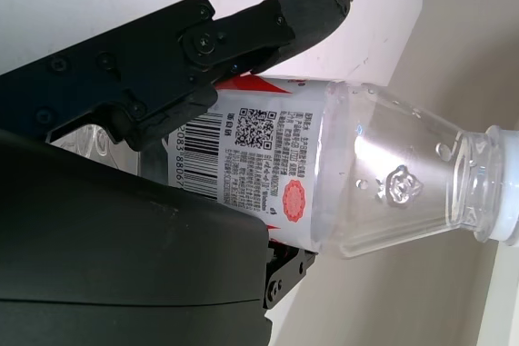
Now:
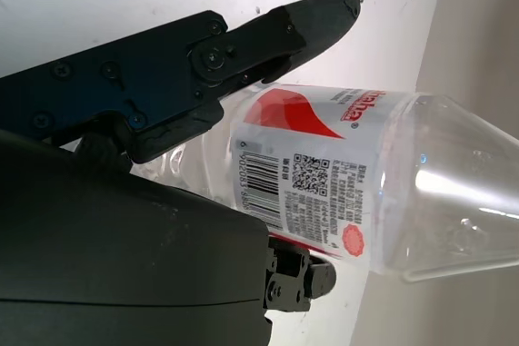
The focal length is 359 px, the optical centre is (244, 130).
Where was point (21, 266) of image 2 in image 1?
on the gripper
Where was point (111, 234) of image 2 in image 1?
on the gripper
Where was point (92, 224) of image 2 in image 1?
on the gripper
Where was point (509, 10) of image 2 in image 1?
[461, 94]
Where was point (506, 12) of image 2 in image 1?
[458, 95]
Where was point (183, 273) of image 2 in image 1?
on the gripper
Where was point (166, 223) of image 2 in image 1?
on the gripper
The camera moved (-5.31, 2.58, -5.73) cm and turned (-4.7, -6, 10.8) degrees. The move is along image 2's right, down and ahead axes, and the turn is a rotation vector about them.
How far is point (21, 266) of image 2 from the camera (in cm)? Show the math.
In image 1: it moves with the camera, so can't triangulate
Depth ≈ 4.8 cm
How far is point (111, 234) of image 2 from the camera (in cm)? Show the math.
In image 1: it moves with the camera, so can't triangulate
Depth ≈ 5.8 cm
